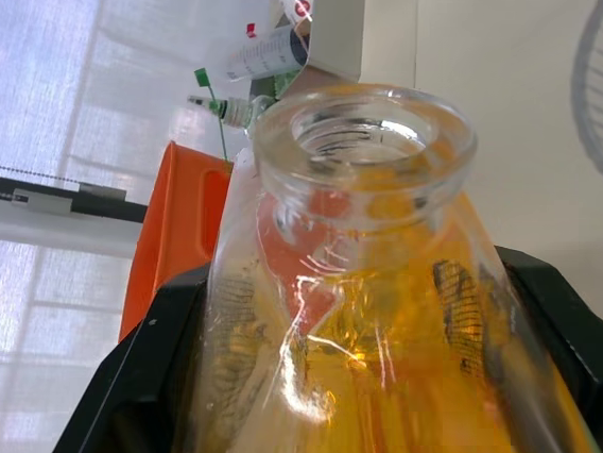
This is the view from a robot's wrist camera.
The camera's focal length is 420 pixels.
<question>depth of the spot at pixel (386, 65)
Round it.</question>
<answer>34 centimetres</answer>
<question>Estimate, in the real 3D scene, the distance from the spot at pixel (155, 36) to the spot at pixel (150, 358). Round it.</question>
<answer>86 centimetres</answer>
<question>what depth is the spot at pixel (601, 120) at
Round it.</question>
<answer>17 centimetres</answer>
